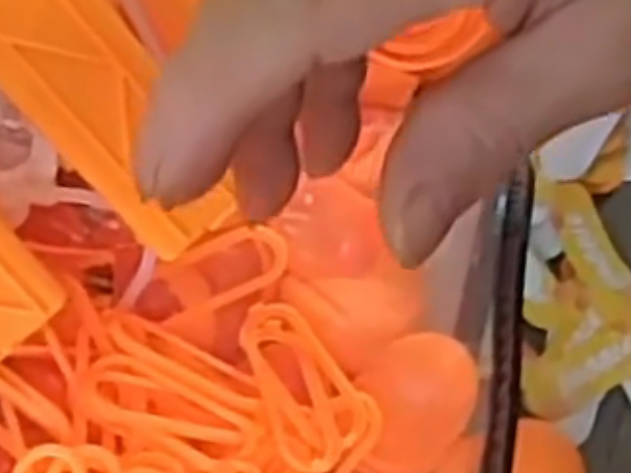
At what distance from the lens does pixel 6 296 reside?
0.987ft

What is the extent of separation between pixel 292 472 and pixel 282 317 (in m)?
0.055

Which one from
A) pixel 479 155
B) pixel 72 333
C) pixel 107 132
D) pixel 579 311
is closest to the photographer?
pixel 479 155

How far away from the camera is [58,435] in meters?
0.341

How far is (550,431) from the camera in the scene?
399 millimetres

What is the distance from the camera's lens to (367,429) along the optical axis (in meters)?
0.353

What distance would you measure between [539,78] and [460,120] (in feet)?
0.051

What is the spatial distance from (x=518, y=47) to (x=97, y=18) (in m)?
0.111

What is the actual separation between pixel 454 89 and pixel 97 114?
0.110 m

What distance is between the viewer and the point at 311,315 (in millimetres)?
377

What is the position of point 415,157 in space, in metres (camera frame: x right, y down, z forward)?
(0.018, -0.014, 0.216)

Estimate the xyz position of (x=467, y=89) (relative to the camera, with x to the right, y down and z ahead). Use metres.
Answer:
(0.027, -0.026, 0.218)

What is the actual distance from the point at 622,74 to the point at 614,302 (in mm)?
212

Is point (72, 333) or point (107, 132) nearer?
point (107, 132)

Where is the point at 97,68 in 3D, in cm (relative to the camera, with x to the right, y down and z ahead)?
(-5.1, -3.9, 29.2)

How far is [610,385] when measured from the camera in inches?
16.01

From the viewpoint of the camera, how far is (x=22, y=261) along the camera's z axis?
30.2 cm

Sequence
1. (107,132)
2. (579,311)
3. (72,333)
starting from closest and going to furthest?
(107,132), (72,333), (579,311)

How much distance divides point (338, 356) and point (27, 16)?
144mm

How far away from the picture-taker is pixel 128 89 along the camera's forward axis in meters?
0.297

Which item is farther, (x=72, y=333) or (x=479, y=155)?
(x=72, y=333)

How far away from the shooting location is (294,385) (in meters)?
0.365
